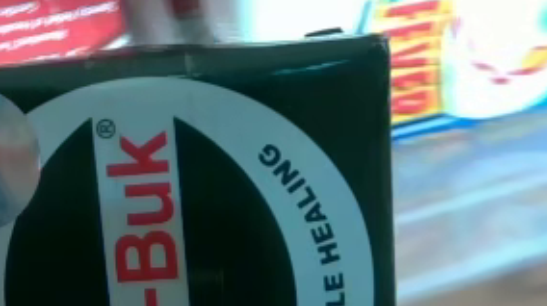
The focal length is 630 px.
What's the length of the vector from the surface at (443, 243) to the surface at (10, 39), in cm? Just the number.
22.7

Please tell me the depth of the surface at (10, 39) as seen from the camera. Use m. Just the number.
0.182

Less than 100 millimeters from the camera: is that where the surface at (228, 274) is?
yes

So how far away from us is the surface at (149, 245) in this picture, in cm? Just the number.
7.4

